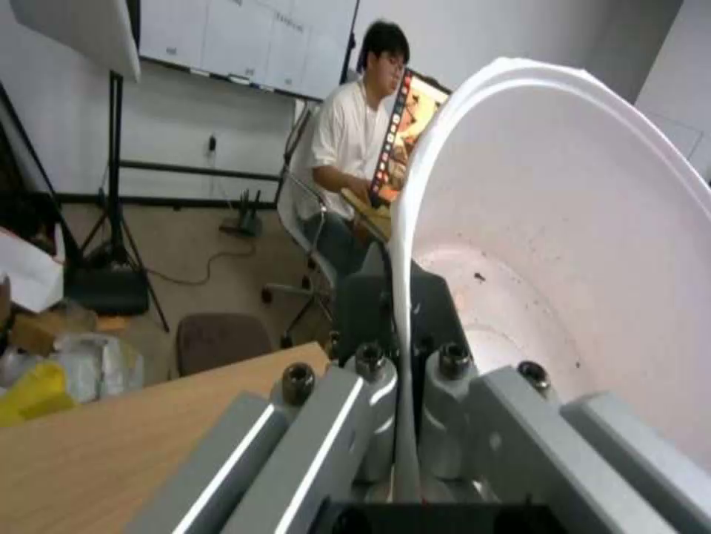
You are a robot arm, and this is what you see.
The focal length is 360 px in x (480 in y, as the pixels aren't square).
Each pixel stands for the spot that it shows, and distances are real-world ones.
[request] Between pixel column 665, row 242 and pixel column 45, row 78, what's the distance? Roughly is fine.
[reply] about 2.9 m
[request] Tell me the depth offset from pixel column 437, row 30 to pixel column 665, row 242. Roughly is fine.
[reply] about -3.4 m
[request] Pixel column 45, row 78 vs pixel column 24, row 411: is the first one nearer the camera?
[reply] no
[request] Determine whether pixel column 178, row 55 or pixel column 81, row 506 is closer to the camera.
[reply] pixel column 81, row 506
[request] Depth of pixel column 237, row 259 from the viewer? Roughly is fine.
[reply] about 2.6 m
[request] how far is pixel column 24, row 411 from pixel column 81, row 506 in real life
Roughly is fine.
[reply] about 0.8 m
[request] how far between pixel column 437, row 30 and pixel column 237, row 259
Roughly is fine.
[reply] about 2.7 m
